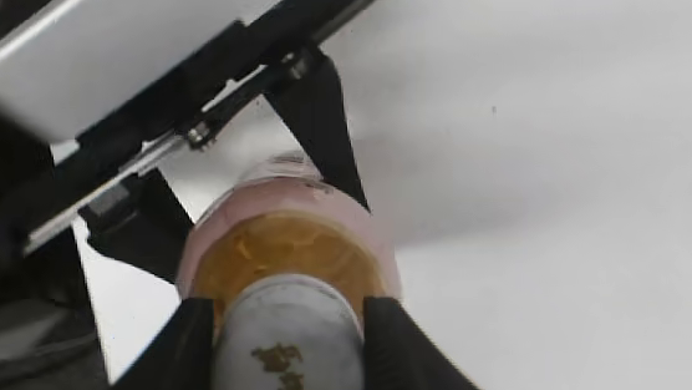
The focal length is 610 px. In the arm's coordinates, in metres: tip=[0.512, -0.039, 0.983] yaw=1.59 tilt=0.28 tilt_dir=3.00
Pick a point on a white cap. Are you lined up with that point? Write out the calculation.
White cap: at (288, 368)
Going straight down, the gripper lands at: (291, 344)
Offset right in the image ≈ -0.001 m
Offset up in the image ≈ 0.000 m
Image right, in the arm's axes = (cos(yaw), sin(yaw)) = (cos(1.59), sin(1.59)) = (-0.019, 1.000)
Image up, in the arm's axes = (-sin(yaw), cos(yaw)) = (-1.000, -0.019)
Move = offset right · image right + offset up · image up = -0.001 · (-0.019, 1.000) + 0.000 · (-1.000, -0.019) = (0.000, -0.001) m
Goal = tip + move = (0.512, -0.039) + (0.000, -0.001) = (0.512, -0.040) m
Length of the move = √(0.000² + (-0.001)²) = 0.001 m
Lined up (within 0.02 m)? 0.001 < 0.02, so yes
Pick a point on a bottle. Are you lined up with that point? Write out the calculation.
Bottle: at (283, 246)
Going straight down, the gripper lands at: (291, 344)
Offset right in the image ≈ 0.000 m
Offset up in the image ≈ 0.014 m
Image right, in the arm's axes = (cos(yaw), sin(yaw)) = (cos(1.59), sin(1.59)) = (-0.019, 1.000)
Image up, in the arm's axes = (-sin(yaw), cos(yaw)) = (-1.000, -0.019)
Move = offset right · image right + offset up · image up = 0.000 · (-0.019, 1.000) + 0.014 · (-1.000, -0.019) = (-0.014, 0.000) m
Goal = tip + move = (0.512, -0.039) + (-0.014, 0.000) = (0.498, -0.039) m
Length of the move = √((-0.014)² + 0.000²) = 0.014 m
Lined up (within 0.02 m)? 0.014 < 0.02, so yes
